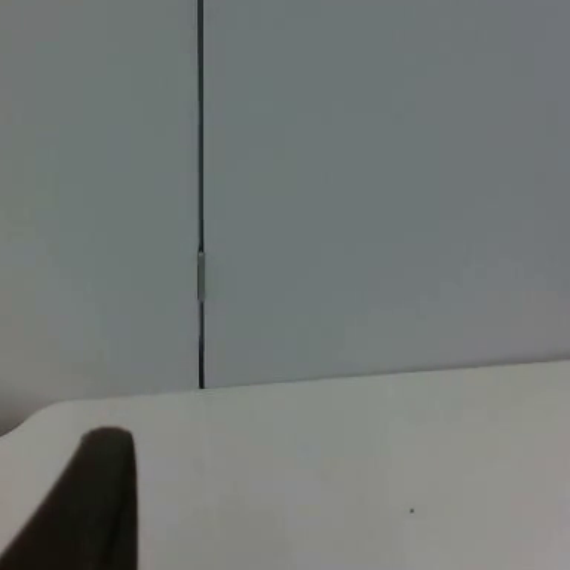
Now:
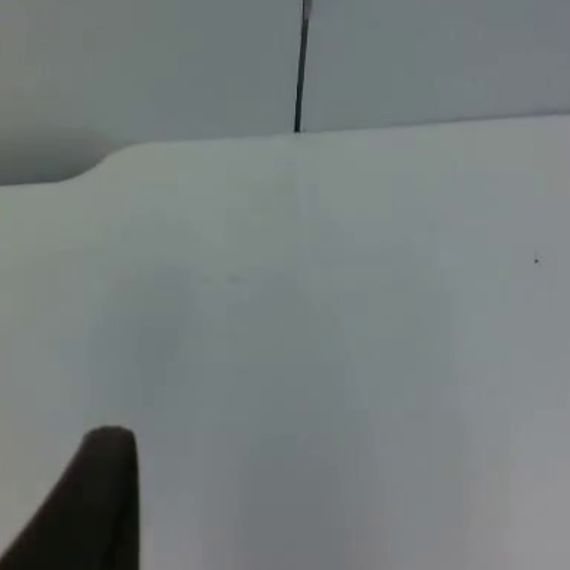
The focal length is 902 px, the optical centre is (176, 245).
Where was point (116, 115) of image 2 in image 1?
[39, 379]
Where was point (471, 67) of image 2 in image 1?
[346, 336]
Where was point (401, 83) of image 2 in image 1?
[288, 349]
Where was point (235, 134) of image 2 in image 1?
[147, 392]
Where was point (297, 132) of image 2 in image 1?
[202, 389]
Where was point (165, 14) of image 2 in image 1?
[81, 300]
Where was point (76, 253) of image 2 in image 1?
[0, 513]
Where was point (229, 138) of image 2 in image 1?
[142, 396]
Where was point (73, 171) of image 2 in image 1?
[0, 427]
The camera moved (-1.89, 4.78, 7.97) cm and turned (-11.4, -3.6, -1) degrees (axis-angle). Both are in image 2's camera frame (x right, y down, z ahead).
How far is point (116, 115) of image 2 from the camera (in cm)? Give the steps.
Match in image 1: (39, 379)
Lens distortion: small
Corrected for the turn = (39, 379) rotated by (11.4, 3.6, 1) degrees = (97, 196)
Parallax in y = 196 - 115 = 81 px
Pixels from centre = 196 - 245 = -49 px
Depth = (focal length * move down - pixels from centre * move ahead) / parallax = (902 * 4.78 - (-49) * 7.97) / 81 = (4311.56 - (-390.53)) / 81 = 4702.09 / 81 = 58.1 cm
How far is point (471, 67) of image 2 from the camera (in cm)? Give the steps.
Match in image 1: (346, 336)
Lens distortion: small
Corrected for the turn = (346, 336) rotated by (11.4, 3.6, 1) degrees = (405, 159)
Parallax in y = 159 - 67 = 92 px
Pixels from centre = 159 - 245 = -86 px
Depth = (focal length * move down - pixels from centre * move ahead) / parallax = (902 * 4.78 - (-86) * 7.97) / 92 = (4311.56 - (-685.42)) / 92 = 4996.98 / 92 = 54.3 cm
